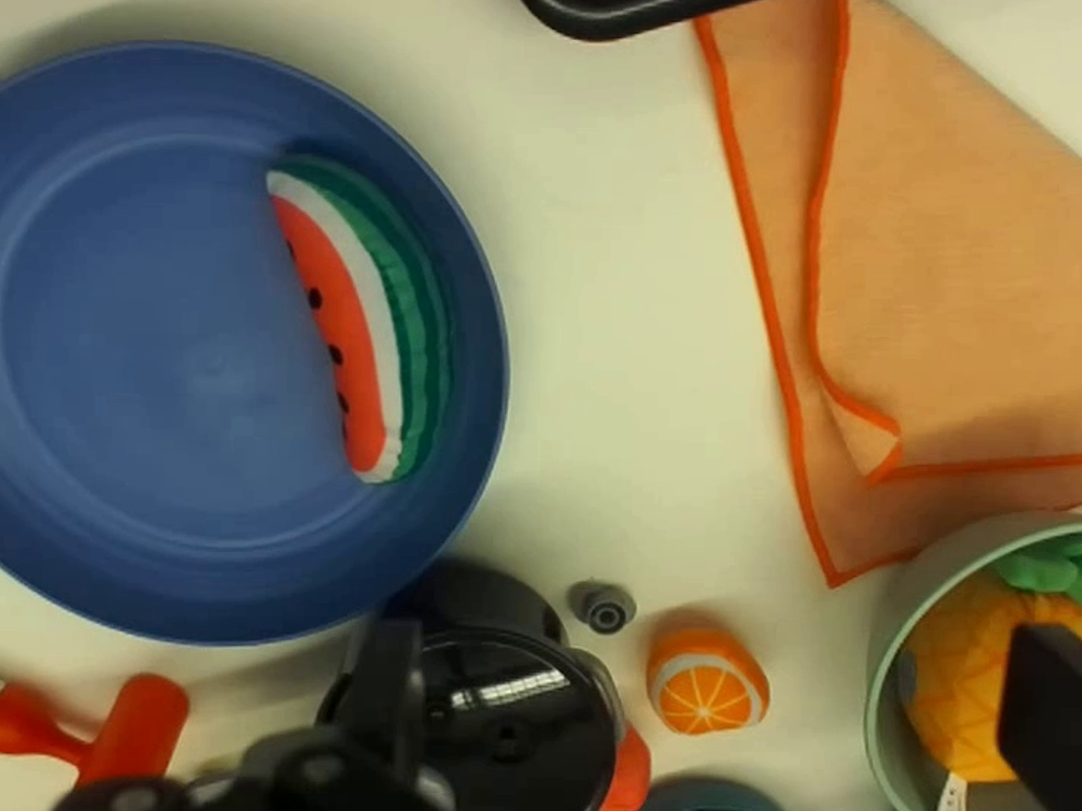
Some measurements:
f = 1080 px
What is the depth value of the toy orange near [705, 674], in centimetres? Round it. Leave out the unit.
51
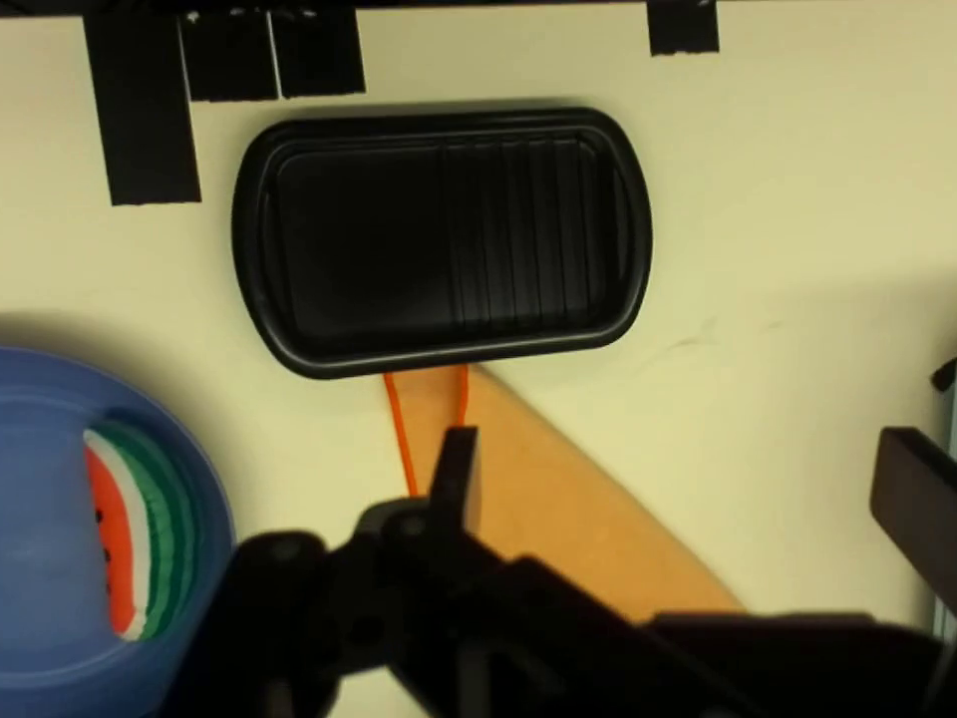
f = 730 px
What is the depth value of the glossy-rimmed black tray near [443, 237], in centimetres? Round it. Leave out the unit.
47
